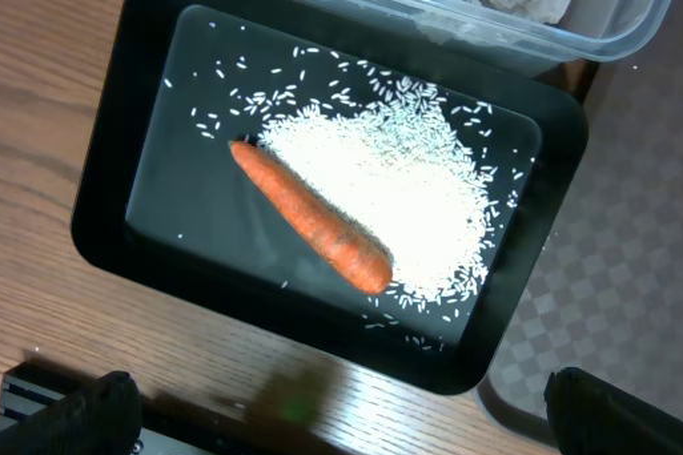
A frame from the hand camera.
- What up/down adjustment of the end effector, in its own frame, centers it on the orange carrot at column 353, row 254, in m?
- Down 0.053 m
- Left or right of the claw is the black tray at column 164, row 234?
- Left
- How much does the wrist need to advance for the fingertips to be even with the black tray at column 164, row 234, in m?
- 0.203 m
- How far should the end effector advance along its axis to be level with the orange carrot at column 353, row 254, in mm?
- 165 mm
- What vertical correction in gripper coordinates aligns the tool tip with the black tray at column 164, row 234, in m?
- Down 0.057 m
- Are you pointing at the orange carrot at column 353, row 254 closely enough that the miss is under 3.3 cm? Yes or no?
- No
